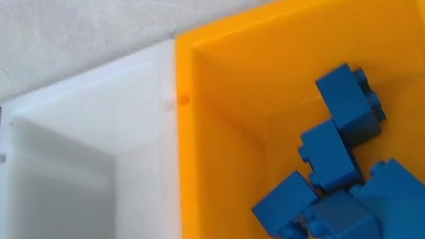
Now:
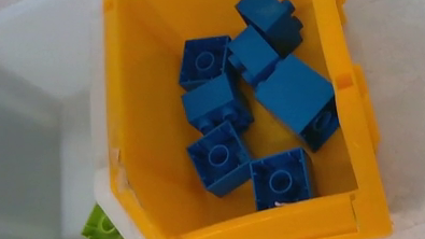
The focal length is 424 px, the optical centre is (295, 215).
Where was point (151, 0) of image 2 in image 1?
[227, 77]
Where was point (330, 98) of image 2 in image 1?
out of view
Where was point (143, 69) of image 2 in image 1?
[220, 169]
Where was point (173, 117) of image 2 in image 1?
[250, 216]
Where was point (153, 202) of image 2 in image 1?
out of view
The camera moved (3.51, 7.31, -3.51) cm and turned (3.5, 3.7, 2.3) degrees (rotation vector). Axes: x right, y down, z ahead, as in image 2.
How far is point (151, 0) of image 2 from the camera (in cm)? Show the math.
Match in image 1: (227, 77)
Lens distortion: small
With the camera's turn undone = (227, 77) rotated by (-3.5, -3.7, -2.3) degrees = (195, 107)
Parallax in y = 107 - 0 = 107 px
Pixels from centre = 107 - 215 = -108 px
Depth = (focal length * move down - pixels from centre * move ahead) / parallax = (424 * 7.31 - (-108) * (-3.51)) / 107 = (3099.44 - 379.08) / 107 = 2720.36 / 107 = 25.4 cm
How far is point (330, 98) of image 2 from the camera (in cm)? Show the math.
Match in image 1: out of view, so can't triangulate
Depth by eye ~ 22.1 cm
